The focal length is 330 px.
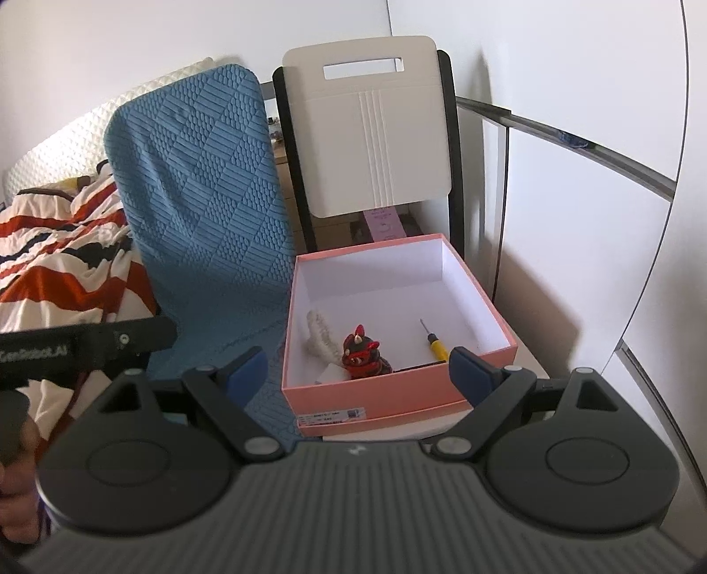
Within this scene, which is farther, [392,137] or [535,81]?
[392,137]

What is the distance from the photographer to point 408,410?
0.408 metres

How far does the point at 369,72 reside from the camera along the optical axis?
506 millimetres

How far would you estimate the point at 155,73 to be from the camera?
1.149m

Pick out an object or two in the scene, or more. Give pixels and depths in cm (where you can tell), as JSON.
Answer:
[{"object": "striped blanket", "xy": [58, 247]}, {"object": "open pink box", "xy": [376, 393], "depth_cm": 38.1}, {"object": "yellow-handled screwdriver", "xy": [435, 342], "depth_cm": 54.5}, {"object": "blue textured mat", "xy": [208, 199], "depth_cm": 59.1}]

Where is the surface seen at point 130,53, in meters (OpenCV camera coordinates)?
(-1.140, -1.115, 1.057)

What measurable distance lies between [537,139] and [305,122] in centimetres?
39.9

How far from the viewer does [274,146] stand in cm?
59.6

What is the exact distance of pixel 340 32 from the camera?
3.826ft

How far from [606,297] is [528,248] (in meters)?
0.213

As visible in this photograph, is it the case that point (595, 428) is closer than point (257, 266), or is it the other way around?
point (595, 428)

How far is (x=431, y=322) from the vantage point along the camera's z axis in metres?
0.612

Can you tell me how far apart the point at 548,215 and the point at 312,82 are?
46.1cm

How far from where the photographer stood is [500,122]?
20.69 inches

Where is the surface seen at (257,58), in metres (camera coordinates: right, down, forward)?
(-0.452, -0.985, 1.204)

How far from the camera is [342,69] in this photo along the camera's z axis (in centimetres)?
50.2

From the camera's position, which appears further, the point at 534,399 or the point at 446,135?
the point at 446,135

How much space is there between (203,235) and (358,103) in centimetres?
40.1
